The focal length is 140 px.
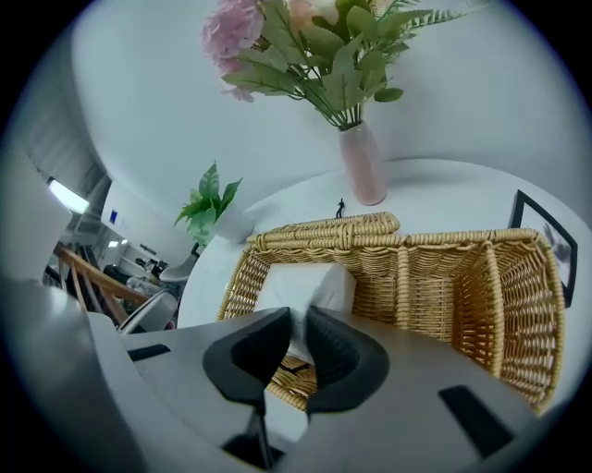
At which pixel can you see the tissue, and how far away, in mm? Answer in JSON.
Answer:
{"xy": [309, 285], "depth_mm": 112}

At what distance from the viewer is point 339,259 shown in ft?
0.41

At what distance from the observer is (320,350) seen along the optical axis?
8.4 centimetres

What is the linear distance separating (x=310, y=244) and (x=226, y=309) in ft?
0.42

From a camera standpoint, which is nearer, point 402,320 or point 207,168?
point 402,320

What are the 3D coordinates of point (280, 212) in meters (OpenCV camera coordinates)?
(-0.046, -0.067, 0.354)

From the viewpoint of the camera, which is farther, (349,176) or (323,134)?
(323,134)

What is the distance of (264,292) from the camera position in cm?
13.1

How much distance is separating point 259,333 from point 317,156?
0.35m

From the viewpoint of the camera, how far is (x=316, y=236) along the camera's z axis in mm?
127

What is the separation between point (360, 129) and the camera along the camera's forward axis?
136 millimetres

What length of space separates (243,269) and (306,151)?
0.29 m

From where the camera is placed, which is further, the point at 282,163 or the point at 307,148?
the point at 282,163

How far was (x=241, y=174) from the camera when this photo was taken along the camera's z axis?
423mm

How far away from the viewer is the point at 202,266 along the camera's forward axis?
0.46 m

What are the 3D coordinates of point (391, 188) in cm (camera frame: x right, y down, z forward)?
(16.7, -8.8, 21.6)

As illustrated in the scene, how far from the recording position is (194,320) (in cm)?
31.8

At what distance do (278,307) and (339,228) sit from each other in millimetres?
86
